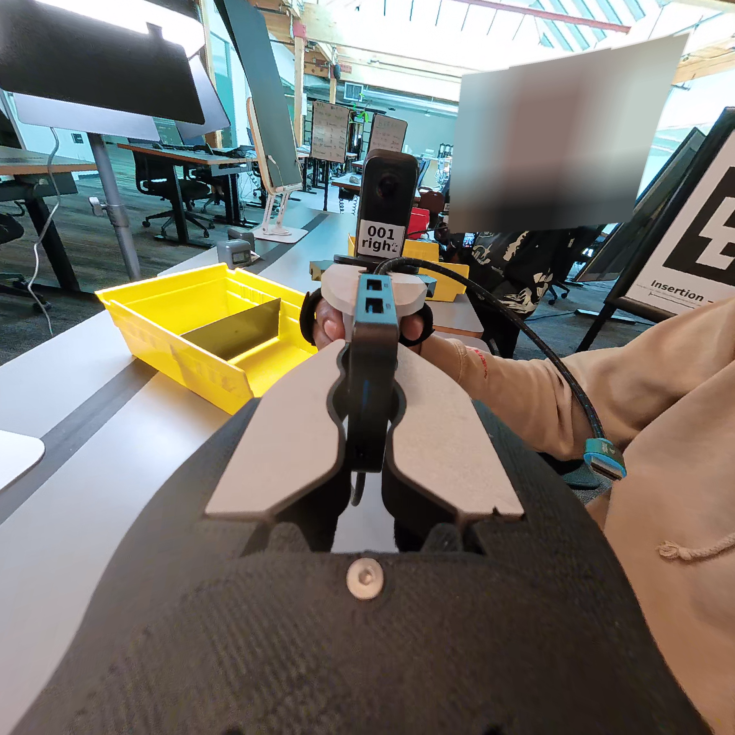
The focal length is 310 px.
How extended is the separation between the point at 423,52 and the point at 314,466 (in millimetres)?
6896

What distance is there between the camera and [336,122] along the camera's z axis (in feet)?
6.94

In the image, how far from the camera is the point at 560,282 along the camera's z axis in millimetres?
3483

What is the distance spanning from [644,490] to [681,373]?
124 mm

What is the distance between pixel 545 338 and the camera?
8.210 ft

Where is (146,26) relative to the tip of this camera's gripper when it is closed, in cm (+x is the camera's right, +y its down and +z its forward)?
(-23.2, -34.9, 18.0)

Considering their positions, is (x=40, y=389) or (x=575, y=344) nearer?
(x=40, y=389)

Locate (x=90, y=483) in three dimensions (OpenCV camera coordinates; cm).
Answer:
(-28.1, 11.7, 31.2)

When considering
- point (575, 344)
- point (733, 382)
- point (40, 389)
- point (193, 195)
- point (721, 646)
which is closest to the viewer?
point (721, 646)

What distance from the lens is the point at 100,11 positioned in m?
0.30

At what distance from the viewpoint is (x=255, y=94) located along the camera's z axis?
2.801ft

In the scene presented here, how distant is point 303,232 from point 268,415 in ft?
4.12

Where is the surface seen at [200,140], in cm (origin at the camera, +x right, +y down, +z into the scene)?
(-216.5, -294.4, 399.5)

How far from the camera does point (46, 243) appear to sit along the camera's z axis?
1.81m

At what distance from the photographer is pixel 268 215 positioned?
1060 millimetres

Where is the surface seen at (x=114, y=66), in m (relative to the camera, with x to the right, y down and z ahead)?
(-0.263, -0.314, 0.321)

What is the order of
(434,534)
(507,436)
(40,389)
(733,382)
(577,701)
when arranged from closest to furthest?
(577,701), (434,534), (507,436), (733,382), (40,389)

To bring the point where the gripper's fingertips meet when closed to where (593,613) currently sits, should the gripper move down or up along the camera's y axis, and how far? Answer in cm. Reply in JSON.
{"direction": "down", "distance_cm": 4.8}

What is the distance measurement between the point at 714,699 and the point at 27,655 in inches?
18.97

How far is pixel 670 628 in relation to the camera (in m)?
0.25

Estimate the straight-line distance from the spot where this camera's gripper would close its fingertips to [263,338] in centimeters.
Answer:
44.0

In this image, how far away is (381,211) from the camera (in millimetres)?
258

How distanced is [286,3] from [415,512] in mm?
7484

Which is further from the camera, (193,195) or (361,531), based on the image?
(193,195)

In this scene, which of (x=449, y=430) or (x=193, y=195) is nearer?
(x=449, y=430)

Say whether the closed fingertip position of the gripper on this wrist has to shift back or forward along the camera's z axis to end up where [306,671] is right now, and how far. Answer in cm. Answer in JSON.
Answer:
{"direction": "back", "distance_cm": 10.4}

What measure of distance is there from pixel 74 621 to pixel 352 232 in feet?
4.47
